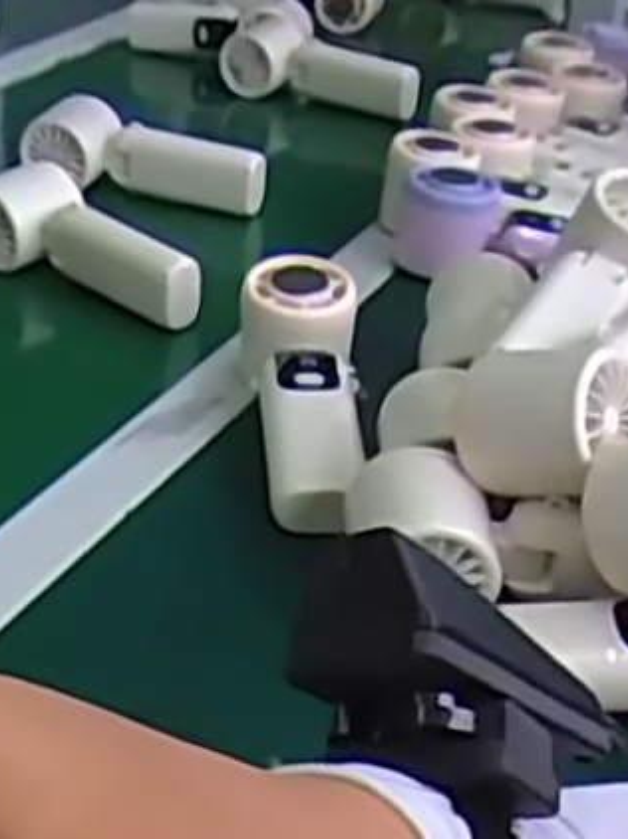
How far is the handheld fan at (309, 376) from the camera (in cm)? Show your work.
Endpoints: (295, 252), (306, 534)
True span ≈ 13.2 cm
Span in the image = √((306 − 295)² + (534 − 252)²) = 282 px
Focal length ≈ 1330 px
Depth = focal length × true span / span in the image = 1330 × 13.2 / 282 = 62.3 cm
